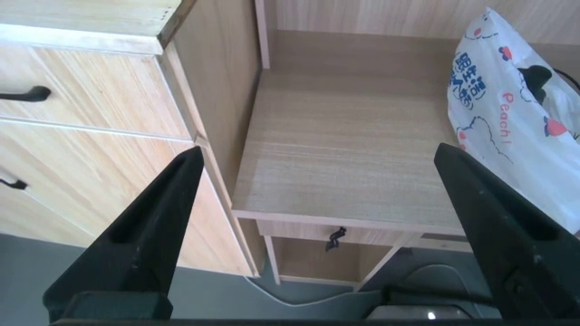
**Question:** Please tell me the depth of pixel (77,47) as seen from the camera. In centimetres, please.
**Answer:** Approximately 25.6 cm

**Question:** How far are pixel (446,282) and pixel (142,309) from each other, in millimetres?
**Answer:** Approximately 1101 mm

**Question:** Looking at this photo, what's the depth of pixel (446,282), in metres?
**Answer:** Approximately 0.966 m

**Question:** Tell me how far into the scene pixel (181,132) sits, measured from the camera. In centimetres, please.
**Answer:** Approximately 33.8 cm

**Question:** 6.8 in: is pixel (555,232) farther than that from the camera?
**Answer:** No

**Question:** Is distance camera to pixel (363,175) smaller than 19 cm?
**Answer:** No

